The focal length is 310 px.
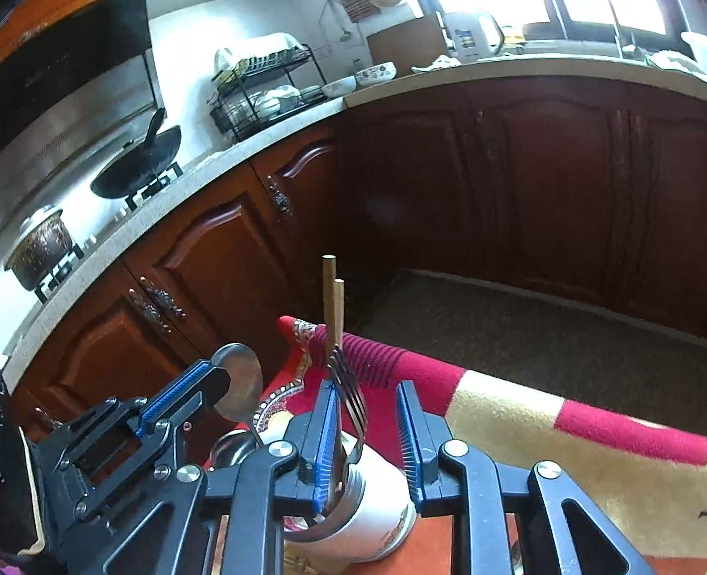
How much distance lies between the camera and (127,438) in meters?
0.12

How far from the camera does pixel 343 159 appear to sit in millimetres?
934

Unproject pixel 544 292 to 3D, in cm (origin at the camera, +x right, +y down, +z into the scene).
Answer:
(62.9, 0.7, 87.4)

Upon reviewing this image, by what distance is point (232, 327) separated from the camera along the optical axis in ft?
2.49

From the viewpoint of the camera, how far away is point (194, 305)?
0.68 metres

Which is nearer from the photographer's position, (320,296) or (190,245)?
(190,245)

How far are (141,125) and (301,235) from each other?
0.81 meters

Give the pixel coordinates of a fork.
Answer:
(347, 393)

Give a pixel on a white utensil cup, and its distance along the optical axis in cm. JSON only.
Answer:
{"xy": [369, 522], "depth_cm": 15.4}

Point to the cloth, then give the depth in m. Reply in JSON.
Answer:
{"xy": [583, 457], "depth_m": 0.160}

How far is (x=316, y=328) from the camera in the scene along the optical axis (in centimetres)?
38.9

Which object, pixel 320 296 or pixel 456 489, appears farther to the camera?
pixel 320 296

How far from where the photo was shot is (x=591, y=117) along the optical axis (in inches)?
17.71

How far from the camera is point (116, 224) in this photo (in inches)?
23.24

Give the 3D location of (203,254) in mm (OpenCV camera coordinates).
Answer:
(-360, -84, 673)

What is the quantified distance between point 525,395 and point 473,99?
71.8 centimetres

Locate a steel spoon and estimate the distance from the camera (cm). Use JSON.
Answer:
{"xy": [240, 388], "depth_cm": 16.3}

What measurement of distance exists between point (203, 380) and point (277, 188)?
73.2cm

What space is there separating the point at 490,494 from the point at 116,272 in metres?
0.72

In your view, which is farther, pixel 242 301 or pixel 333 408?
pixel 242 301

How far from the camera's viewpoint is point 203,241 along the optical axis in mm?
667
